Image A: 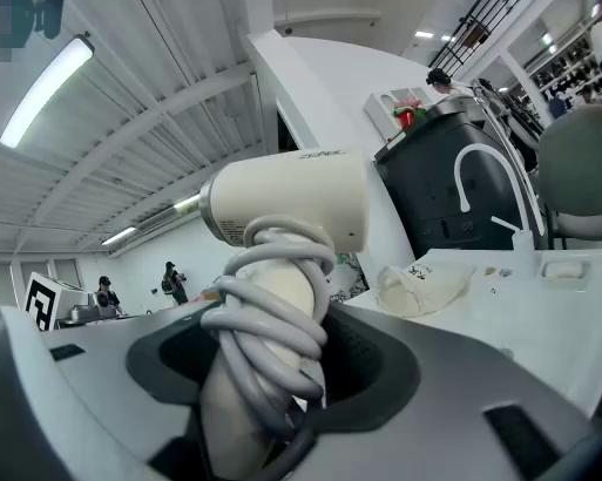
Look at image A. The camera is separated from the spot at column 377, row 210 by 915 mm.
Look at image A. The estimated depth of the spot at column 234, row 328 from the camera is 70 mm.
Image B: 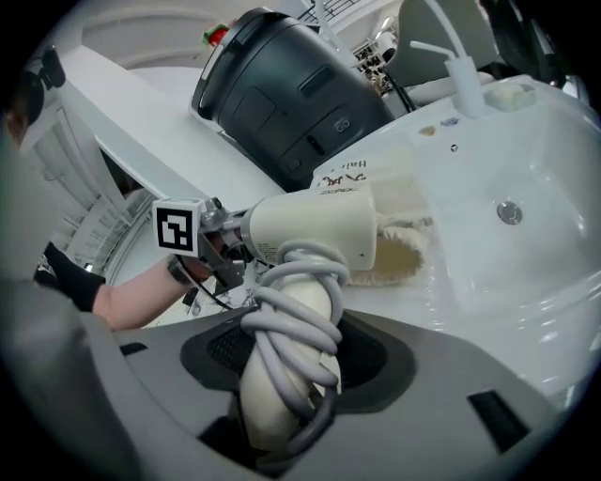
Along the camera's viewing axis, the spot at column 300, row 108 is 367 mm out.
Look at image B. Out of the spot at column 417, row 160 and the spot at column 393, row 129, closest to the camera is the spot at column 417, row 160.
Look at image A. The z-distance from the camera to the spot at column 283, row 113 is 1848 mm.
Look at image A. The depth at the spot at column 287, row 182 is 97 mm.
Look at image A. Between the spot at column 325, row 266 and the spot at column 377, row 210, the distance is 921 mm.
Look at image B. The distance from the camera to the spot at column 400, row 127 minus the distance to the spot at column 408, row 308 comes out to 96 mm.
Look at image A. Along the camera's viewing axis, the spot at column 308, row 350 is 77 mm out.
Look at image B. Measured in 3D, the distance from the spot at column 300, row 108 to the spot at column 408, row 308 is 575 mm.
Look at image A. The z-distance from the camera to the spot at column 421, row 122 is 554 mm.
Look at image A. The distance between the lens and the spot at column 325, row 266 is 99 mm.
